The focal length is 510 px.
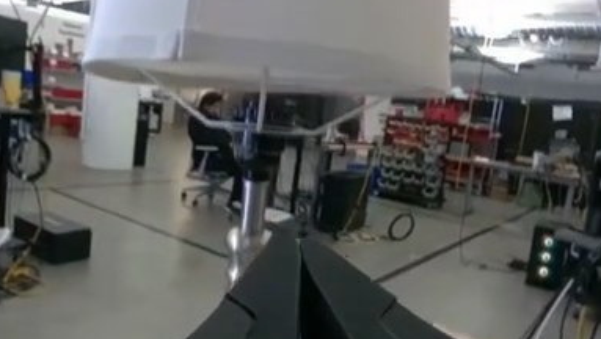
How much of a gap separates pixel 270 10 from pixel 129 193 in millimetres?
5071

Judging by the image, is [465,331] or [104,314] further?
[465,331]

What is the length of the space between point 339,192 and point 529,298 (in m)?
1.722

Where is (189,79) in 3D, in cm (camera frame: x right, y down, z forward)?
(-7.0, -5.6, 31.1)

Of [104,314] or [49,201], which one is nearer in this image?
[104,314]

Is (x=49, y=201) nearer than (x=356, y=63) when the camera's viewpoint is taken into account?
No

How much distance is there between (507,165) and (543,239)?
2.098 metres

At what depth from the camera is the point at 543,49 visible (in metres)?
5.882

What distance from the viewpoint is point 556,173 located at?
581.6 centimetres

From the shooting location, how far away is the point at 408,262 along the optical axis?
4.119m

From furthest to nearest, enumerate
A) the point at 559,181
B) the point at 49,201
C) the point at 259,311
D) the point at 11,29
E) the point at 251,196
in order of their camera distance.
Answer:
the point at 559,181
the point at 49,201
the point at 11,29
the point at 251,196
the point at 259,311

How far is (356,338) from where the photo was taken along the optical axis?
0.066 metres

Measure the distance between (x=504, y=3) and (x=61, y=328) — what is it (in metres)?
5.395

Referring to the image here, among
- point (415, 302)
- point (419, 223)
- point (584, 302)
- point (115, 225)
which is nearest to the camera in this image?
point (584, 302)

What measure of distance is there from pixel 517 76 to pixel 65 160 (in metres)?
5.299

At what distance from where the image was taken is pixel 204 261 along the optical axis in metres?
3.528

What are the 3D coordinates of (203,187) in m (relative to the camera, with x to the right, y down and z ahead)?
(-1.005, 0.186, 5.155)

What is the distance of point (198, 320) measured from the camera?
2.624 m

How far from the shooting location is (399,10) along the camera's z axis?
0.288m

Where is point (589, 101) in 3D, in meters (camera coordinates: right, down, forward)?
(3.040, -0.724, 5.687)

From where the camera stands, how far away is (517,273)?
419.9 centimetres

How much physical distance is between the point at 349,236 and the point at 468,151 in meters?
2.310

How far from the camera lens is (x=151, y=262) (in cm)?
333.7
